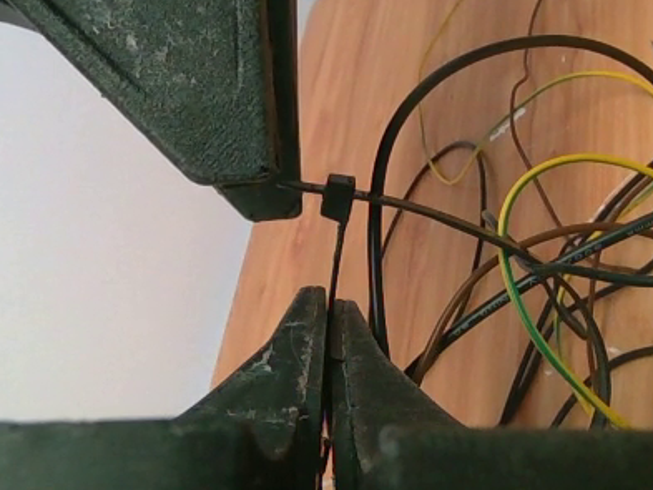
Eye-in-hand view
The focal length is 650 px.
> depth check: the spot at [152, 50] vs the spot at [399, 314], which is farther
spot at [399, 314]
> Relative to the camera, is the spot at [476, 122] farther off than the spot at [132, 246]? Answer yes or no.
No.
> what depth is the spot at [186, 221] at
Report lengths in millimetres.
690
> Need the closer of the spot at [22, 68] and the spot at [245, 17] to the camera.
spot at [245, 17]
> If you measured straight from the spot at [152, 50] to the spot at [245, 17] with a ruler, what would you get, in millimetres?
14
